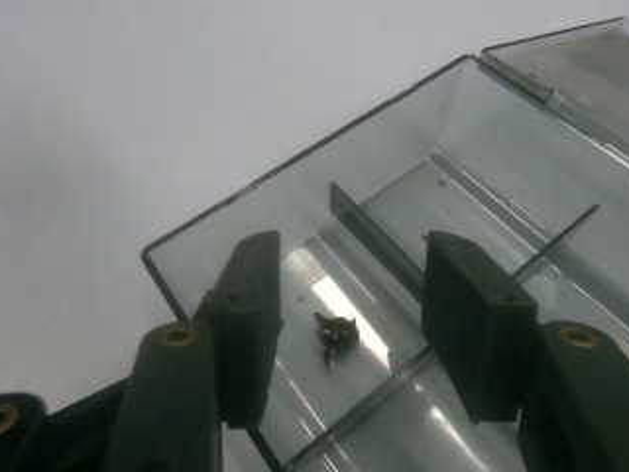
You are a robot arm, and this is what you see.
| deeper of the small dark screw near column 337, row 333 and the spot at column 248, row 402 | small dark screw near column 337, row 333 |
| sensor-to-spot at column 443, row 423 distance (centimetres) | 12.6 |
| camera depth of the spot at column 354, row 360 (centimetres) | 13.8 |
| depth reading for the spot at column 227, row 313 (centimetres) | 7.1 |
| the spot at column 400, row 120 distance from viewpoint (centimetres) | 14.2 |
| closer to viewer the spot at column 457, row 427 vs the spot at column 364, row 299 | spot at column 457, row 427 |
